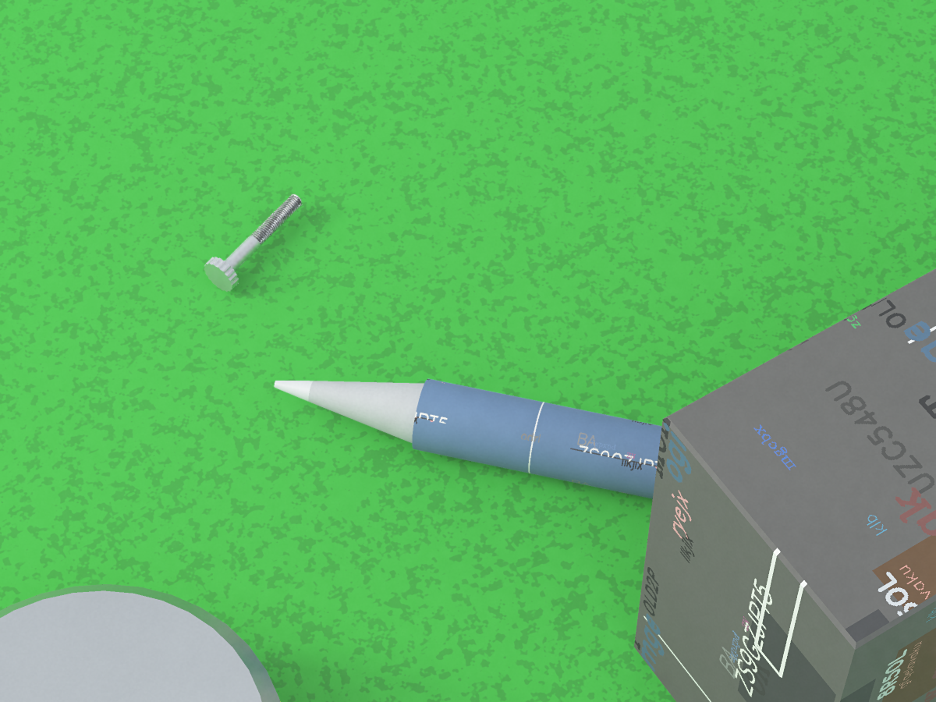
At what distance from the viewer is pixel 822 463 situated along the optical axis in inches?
18.24

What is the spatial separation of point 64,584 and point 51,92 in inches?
6.21

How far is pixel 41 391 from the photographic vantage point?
59.1 centimetres

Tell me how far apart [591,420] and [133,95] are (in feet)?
0.565

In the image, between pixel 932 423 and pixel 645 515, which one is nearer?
pixel 932 423

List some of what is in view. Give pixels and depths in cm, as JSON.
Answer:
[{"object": "marker", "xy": [499, 430], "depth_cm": 56.5}]

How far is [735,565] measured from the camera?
0.472 metres

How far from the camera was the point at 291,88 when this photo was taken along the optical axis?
2.134 feet

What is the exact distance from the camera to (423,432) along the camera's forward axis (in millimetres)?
568

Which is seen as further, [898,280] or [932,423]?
[898,280]

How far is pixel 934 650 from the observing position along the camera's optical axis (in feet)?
1.536

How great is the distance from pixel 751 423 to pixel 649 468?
0.093 meters

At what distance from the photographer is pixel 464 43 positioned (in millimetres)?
661

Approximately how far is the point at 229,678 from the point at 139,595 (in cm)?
2.9

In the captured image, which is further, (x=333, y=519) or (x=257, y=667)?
(x=333, y=519)

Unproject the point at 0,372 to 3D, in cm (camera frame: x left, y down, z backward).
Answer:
(11.9, 0.5, -59.4)

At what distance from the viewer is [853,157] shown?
63.7 cm

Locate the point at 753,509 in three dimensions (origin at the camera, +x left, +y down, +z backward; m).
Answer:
(-0.056, 0.031, -0.457)
